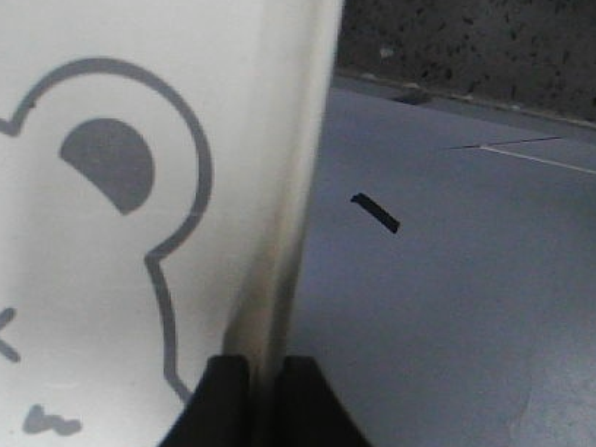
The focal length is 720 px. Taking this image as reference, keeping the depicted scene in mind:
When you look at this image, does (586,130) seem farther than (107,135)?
Yes

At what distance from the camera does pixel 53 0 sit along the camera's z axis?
4.53 inches

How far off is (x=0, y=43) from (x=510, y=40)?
17.1cm

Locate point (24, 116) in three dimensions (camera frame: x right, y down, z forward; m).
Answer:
(-0.045, -0.018, 0.118)

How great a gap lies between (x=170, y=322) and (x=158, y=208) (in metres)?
0.020

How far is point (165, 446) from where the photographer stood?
0.281 ft

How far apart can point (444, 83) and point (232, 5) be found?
6.62 inches

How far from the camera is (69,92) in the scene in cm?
11.7

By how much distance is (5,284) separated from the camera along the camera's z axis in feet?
0.410

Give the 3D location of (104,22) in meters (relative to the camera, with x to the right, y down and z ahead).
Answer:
(-0.031, -0.032, 0.115)

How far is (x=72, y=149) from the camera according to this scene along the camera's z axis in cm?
11.9

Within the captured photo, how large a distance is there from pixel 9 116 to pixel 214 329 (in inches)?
1.95

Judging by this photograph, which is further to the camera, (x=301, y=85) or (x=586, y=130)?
(x=586, y=130)

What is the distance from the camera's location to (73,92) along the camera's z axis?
117 mm

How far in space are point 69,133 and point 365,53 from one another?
143 mm

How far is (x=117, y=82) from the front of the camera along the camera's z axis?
117 mm

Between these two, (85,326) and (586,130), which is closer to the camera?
(85,326)

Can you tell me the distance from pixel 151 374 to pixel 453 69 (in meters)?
0.158

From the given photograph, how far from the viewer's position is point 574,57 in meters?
0.239

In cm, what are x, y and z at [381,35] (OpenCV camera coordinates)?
(2.7, -6.2, 24.0)

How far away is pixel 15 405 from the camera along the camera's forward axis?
0.425ft
